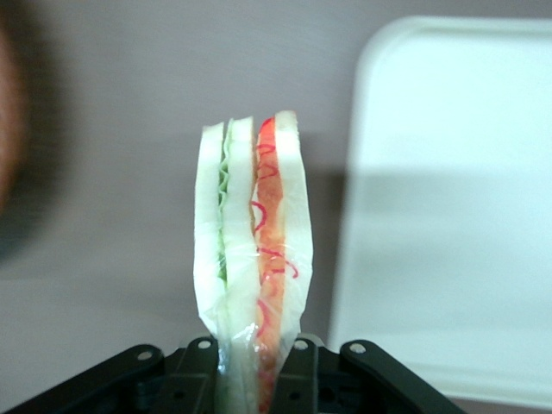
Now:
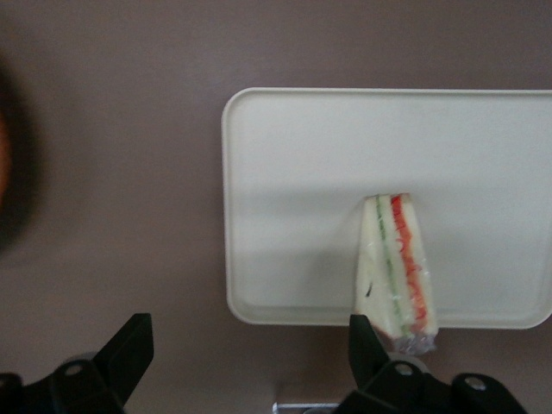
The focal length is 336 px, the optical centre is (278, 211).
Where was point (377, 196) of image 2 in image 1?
out of view
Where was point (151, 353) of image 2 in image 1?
on the gripper
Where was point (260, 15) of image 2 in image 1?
out of view
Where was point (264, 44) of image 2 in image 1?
out of view
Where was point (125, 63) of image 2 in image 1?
out of view
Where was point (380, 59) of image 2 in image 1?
out of view
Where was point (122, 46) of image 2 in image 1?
out of view
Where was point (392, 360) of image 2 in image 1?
on the gripper
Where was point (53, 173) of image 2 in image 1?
[92, 144]
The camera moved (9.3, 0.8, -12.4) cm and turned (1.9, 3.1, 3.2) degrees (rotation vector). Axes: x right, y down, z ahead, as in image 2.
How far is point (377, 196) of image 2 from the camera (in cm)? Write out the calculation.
In image 1: out of view, so can't triangulate
Depth by eye ≈ 36.1 cm
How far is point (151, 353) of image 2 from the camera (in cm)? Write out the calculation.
In image 1: it moves with the camera, so can't triangulate
Depth by eye ≈ 14.7 cm
